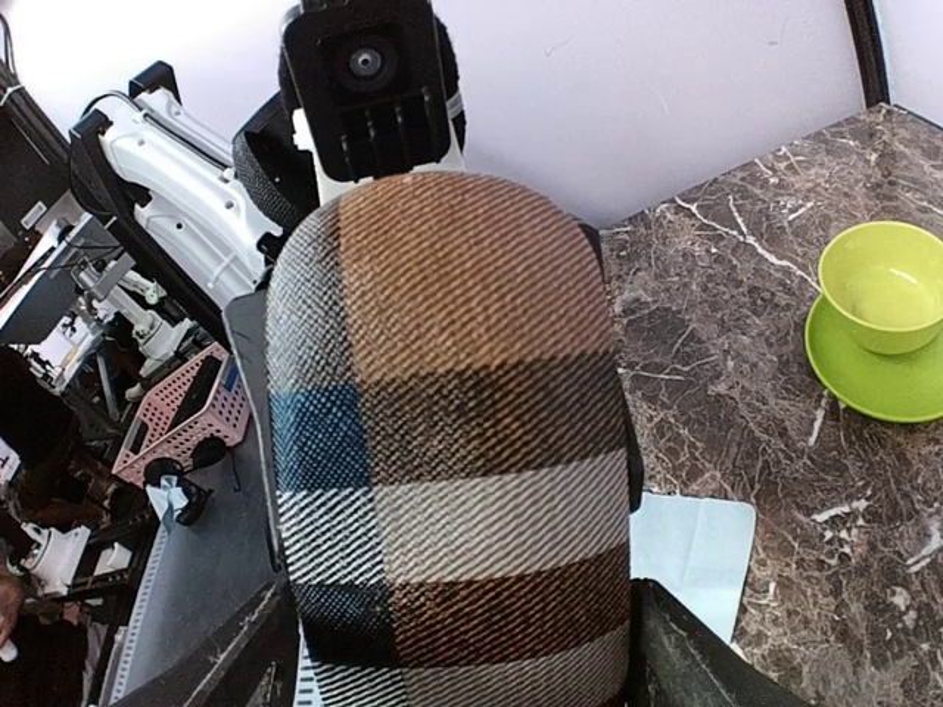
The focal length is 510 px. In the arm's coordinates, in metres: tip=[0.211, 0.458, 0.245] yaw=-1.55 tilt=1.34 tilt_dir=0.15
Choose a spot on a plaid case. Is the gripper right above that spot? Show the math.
Plaid case: at (447, 394)
Where the gripper would land: (459, 610)
Error right in the picture ≈ 0.021 m, ignoring height (the point only appears left of the landing spot because of the viewpoint)
Error up in the picture ≈ 0.015 m
Picture right, in the arm's axes = (cos(yaw), sin(yaw)) = (cos(-1.55), sin(-1.55)) = (0.021, -1.000)
Picture up, in the arm's axes = (-sin(yaw), cos(yaw)) = (1.000, 0.021)
Move = error right × picture right + error up × picture up = 0.021 × (0.021, -1.000) + 0.015 × (1.000, 0.021) = (0.015, -0.021) m
Goal = tip + move = (0.211, 0.458) + (0.015, -0.021) = (0.226, 0.437) m
Distance to move = √(0.015² + (-0.021)²) = 0.026 m
Lined up (within 0.02 m)? 0.026 ≥ 0.02, so no
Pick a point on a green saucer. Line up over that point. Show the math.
Green saucer: at (895, 389)
Where the gripper would land: (459, 610)
Error right in the picture ≈ 0.219 m
Error up in the picture ≈ 0.143 m
Picture right, in the arm's axes = (cos(yaw), sin(yaw)) = (cos(-1.55), sin(-1.55)) = (0.021, -1.000)
Picture up, in the arm's axes = (-sin(yaw), cos(yaw)) = (1.000, 0.021)
Move = error right × picture right + error up × picture up = 0.219 × (0.021, -1.000) + 0.143 × (1.000, 0.021) = (0.148, -0.216) m
Goal = tip + move = (0.211, 0.458) + (0.148, -0.216) = (0.359, 0.242) m
Distance to move = √(0.148² + (-0.216)²) = 0.262 m
Lined up before moving (within 0.02 m)? 0.262 ≥ 0.02, so no
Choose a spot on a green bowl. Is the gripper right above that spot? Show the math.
Green bowl: at (878, 268)
Where the gripper would land: (459, 610)
Error right in the picture ≈ 0.267 m
Error up in the picture ≈ 0.236 m
Picture right, in the arm's axes = (cos(yaw), sin(yaw)) = (cos(-1.55), sin(-1.55)) = (0.021, -1.000)
Picture up, in the arm's axes = (-sin(yaw), cos(yaw)) = (1.000, 0.021)
Move = error right × picture right + error up × picture up = 0.267 × (0.021, -1.000) + 0.236 × (1.000, 0.021) = (0.242, -0.262) m
Goal = tip + move = (0.211, 0.458) + (0.242, -0.262) = (0.453, 0.196) m
Distance to move = √(0.242² + (-0.262)²) = 0.357 m
Lined up (within 0.02 m)? 0.357 ≥ 0.02, so no
